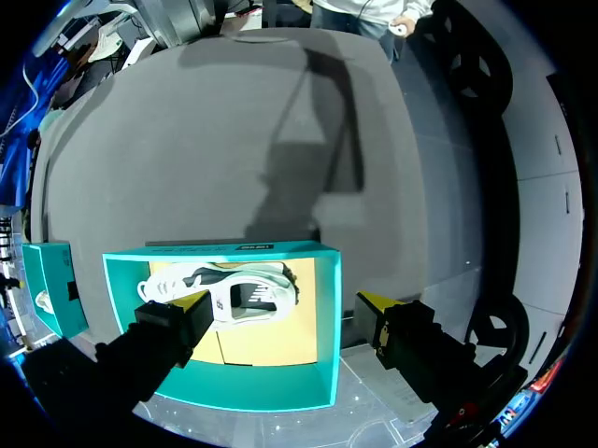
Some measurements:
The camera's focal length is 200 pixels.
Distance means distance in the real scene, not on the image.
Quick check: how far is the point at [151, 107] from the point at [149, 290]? ~44.0cm.
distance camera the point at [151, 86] ~35.0cm.
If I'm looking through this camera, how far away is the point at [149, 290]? ~28.4cm.
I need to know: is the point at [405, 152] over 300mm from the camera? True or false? True.
